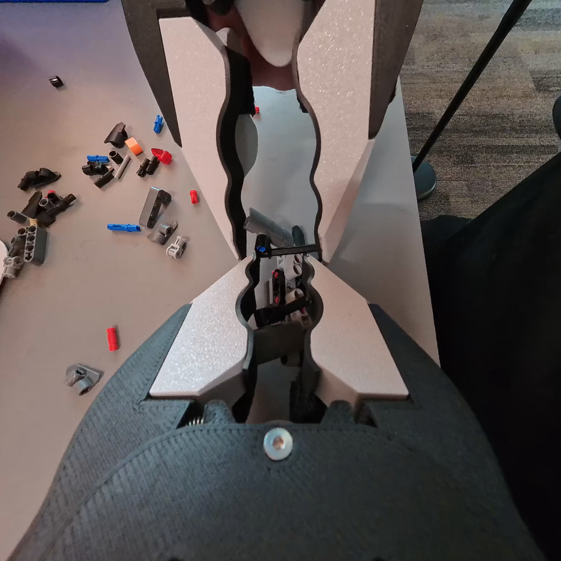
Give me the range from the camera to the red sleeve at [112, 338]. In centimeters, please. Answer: 15.5 centimetres or so.
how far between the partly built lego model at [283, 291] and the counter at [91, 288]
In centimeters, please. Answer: My estimate is 14.4 centimetres.
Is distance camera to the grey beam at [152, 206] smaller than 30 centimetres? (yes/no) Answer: yes
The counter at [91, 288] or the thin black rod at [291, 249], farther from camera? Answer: Looks like the counter.
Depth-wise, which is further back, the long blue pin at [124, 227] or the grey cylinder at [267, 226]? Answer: It would be the long blue pin.
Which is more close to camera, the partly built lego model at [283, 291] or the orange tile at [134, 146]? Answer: The partly built lego model is the nearer one.
